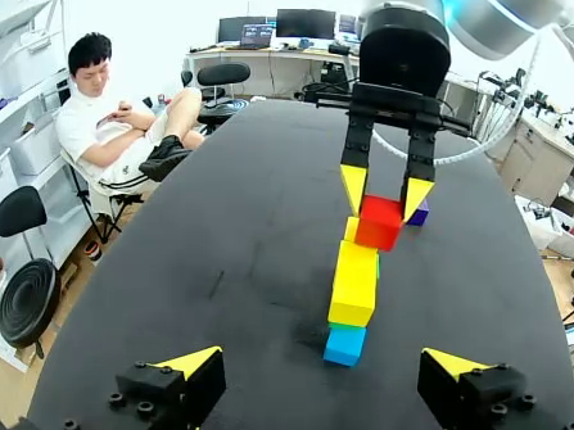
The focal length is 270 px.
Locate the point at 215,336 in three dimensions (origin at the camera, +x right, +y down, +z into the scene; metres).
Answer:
(-0.075, 0.118, 0.244)

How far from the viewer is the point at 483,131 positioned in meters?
2.069

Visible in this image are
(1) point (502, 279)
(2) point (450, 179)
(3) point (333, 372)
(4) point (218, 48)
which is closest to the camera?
(3) point (333, 372)

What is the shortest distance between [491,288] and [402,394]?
204 mm

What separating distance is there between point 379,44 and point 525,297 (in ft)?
1.243

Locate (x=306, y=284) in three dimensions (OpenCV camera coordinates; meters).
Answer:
(0.021, 0.077, 0.293)

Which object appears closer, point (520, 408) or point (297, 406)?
point (520, 408)

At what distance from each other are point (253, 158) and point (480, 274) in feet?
1.400

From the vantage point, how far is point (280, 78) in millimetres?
2783

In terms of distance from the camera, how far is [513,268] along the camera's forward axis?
302 millimetres

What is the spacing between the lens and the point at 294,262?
0.316 meters

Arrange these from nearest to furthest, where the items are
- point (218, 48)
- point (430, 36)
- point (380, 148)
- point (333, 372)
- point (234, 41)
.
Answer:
point (430, 36) → point (333, 372) → point (380, 148) → point (218, 48) → point (234, 41)

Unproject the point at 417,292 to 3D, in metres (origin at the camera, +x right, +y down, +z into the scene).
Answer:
(0.153, 0.088, 0.281)

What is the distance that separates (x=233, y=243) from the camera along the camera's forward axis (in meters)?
0.339

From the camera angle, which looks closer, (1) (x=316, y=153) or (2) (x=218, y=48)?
(1) (x=316, y=153)

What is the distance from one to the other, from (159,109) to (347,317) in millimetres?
2198

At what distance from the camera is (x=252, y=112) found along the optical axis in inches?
27.25

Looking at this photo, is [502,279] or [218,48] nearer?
[502,279]

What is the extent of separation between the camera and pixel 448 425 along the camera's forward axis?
55mm

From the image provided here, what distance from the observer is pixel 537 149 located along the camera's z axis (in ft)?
4.001

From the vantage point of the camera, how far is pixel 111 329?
0.241 metres

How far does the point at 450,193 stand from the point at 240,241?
1.251 ft

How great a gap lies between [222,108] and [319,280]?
1.372 m
